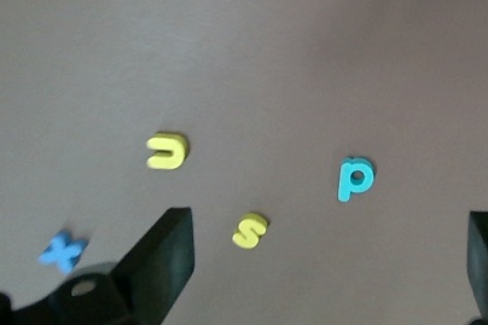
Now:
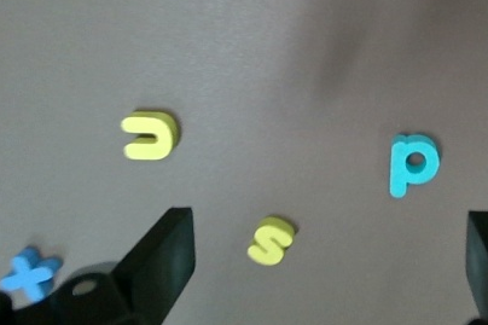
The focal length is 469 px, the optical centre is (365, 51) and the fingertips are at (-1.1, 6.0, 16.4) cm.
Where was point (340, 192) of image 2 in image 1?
[302, 196]
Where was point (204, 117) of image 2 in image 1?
[208, 139]
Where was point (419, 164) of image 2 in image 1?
[360, 179]
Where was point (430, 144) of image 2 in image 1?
[368, 165]
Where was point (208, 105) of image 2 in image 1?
[211, 130]
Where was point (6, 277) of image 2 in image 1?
[44, 253]
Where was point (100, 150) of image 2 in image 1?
[127, 161]
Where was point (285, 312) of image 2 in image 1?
[256, 284]
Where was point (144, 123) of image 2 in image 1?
[163, 142]
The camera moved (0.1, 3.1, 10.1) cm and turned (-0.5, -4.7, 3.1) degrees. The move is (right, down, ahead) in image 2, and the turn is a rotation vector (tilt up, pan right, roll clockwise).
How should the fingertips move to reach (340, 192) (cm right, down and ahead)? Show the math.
In image 1: (302, 196)
Lens distortion: small
Corrected for the turn = (302, 196) rotated by (0.5, 4.7, -3.1) degrees = (349, 193)
Disparity in x = 349 - 340 = 9 px, too small to triangulate
Depth by eye ≈ 24.9 cm
Right of the camera = (x - centre x) * depth / focal length = (340 - 365) * 24.9 / 469 = -1.3 cm
Down from the camera = (y - centre y) * depth / focal length = (192 - 51) * 24.9 / 469 = 7.5 cm
From the fingertips = (right, down, depth) - fingertips = (-1.3, 7.5, 24.9) - (-1.1, 6.0, 16.4) = (-0.2, 1.5, 8.5) cm
Between the fingers? no
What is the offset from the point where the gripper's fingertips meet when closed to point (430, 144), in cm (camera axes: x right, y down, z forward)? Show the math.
In image 1: (368, 165)
Lens distortion: small, but the point shifts too little to triangulate reliably
Depth by eye ≈ 23.4 cm
Right of the camera = (x - centre x) * depth / focal length = (430 - 365) * 23.4 / 469 = 3.2 cm
Down from the camera = (y - centre y) * depth / focal length = (144 - 51) * 23.4 / 469 = 4.6 cm
From the fingertips = (right, down, depth) - fingertips = (3.2, 4.6, 23.4) - (-1.1, 6.0, 16.4) = (4.3, -1.4, 7.0) cm
Between the fingers? no
